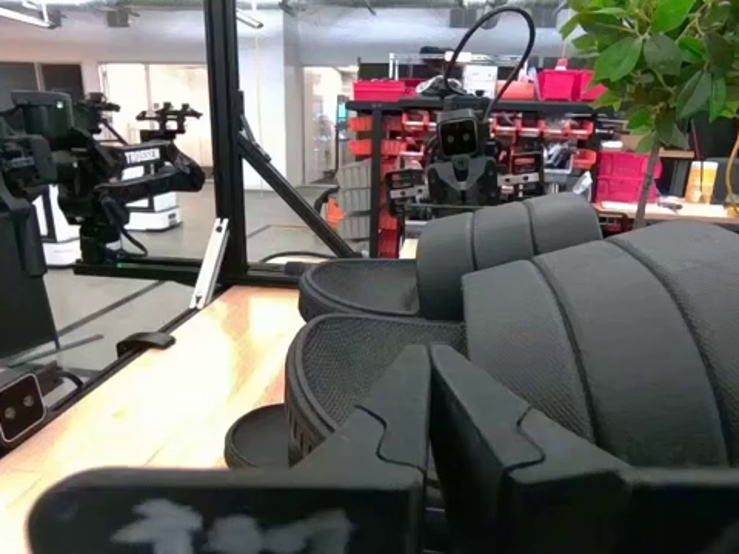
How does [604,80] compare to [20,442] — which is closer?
[20,442]

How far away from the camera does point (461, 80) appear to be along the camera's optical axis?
2197 mm

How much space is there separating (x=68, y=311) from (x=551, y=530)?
3181 mm

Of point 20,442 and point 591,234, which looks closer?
point 591,234

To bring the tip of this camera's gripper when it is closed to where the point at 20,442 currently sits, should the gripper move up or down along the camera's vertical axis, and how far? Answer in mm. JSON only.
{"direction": "down", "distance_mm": 113}

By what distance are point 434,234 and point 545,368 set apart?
0.114 metres

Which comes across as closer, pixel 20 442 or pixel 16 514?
pixel 16 514

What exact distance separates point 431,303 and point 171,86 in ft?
16.762

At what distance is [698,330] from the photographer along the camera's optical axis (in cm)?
11.4

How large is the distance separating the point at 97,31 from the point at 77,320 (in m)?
3.264

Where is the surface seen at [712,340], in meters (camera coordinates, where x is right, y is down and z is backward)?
(0.078, 0.015, -0.111)

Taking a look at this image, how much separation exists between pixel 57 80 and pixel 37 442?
212.43 inches

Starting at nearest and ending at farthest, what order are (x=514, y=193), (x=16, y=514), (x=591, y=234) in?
(x=591, y=234) < (x=16, y=514) < (x=514, y=193)

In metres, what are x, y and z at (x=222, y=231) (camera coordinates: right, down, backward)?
(-0.220, -0.068, -0.747)

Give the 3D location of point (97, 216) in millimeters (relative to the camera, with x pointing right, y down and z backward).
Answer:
(-443, -99, -812)

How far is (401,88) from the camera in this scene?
2436 mm

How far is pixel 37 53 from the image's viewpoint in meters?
4.566

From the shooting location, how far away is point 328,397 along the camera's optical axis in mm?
152

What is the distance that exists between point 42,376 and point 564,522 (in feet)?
1.585

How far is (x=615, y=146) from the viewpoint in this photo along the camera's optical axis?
2.163 m

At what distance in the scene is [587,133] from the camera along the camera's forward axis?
6.743 ft

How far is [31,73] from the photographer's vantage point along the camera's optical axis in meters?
4.631

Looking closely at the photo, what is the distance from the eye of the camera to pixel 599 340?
0.398 feet

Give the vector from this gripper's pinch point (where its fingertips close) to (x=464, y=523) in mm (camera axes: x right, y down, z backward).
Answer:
(3, 19, 33)

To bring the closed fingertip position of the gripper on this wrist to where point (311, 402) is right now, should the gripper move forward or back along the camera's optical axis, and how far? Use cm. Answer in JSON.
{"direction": "forward", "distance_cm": 3.9}

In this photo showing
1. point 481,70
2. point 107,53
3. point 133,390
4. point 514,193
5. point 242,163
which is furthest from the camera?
point 107,53

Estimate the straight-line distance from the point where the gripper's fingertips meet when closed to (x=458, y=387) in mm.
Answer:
28
